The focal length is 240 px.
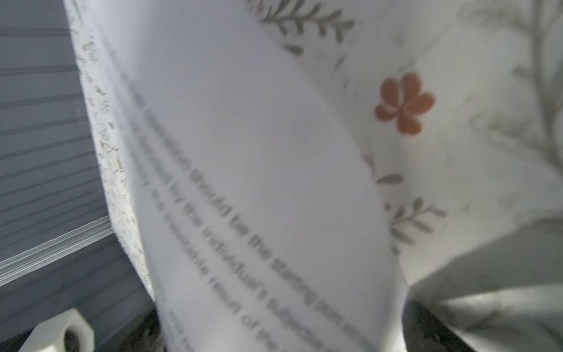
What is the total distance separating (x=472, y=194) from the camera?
66 millimetres

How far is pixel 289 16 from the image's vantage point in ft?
0.29

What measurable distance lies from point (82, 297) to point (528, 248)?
39.09 inches

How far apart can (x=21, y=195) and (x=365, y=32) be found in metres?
0.74

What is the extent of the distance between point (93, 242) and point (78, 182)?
30.5cm

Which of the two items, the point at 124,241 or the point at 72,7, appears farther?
the point at 124,241

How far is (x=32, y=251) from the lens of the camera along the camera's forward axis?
0.69 m

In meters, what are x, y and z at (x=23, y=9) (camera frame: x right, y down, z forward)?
(-0.310, -0.187, 0.292)

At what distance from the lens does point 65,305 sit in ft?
2.28

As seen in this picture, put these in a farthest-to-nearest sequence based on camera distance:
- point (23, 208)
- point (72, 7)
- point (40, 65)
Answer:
point (23, 208), point (40, 65), point (72, 7)

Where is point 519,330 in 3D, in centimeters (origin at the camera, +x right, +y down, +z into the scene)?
(7.3, 4.4, 7.0)

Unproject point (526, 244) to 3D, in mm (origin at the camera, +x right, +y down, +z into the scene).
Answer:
(66, 17, 62)

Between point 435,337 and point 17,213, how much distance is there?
809 millimetres

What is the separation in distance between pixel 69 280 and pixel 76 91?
611 mm

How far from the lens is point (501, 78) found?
5.5 cm

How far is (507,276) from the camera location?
67 millimetres

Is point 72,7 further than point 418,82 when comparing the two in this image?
Yes

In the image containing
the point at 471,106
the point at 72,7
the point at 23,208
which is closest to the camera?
the point at 471,106

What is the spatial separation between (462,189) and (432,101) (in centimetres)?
2.6

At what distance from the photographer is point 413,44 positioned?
6.4cm

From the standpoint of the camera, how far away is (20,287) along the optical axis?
671mm

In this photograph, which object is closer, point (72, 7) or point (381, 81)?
point (381, 81)

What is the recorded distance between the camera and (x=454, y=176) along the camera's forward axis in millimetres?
68
